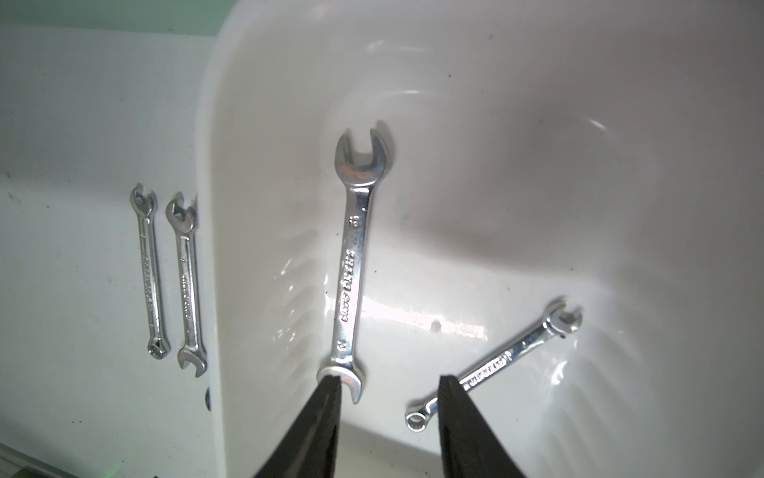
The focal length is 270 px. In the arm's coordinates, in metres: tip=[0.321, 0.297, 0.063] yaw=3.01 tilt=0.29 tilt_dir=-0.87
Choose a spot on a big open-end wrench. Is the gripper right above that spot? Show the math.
Big open-end wrench: at (353, 269)
Going straight down, the gripper lands at: (405, 309)
Offset right in the picture: about -0.029 m
Offset up in the picture: about 0.019 m
Picture right, in the arm's axes = (cos(yaw), sin(yaw)) = (cos(3.01), sin(3.01)) = (-0.991, 0.131)
Picture up, in the arm's axes = (-sin(yaw), cos(yaw)) = (-0.131, -0.991)
Move = offset right * picture right + offset up * picture up = -0.029 * (-0.991, 0.131) + 0.019 * (-0.131, -0.991) = (0.026, -0.023) m
Target = tip + move = (0.321, 0.297) + (0.026, -0.023) = (0.347, 0.274) m
Length of the move = sqrt(0.026^2 + (-0.023)^2) = 0.035 m
Lined up (within 0.02 m)? 0.035 >= 0.02, so no
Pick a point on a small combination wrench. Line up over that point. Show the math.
Small combination wrench: at (492, 364)
Going straight down, the gripper lands at: (405, 309)
Offset right in the picture: about 0.048 m
Offset up in the picture: about -0.025 m
Picture right, in the arm's axes = (cos(yaw), sin(yaw)) = (cos(3.01), sin(3.01)) = (-0.991, 0.131)
Picture up, in the arm's axes = (-sin(yaw), cos(yaw)) = (-0.131, -0.991)
Move = offset right * picture right + offset up * picture up = 0.048 * (-0.991, 0.131) + (-0.025) * (-0.131, -0.991) = (-0.044, 0.031) m
Target = tip + move = (0.321, 0.297) + (-0.044, 0.031) = (0.277, 0.328) m
Length of the move = sqrt((-0.044)^2 + 0.031^2) = 0.054 m
Lined up to begin with (within 0.02 m)? 0.054 >= 0.02, so no
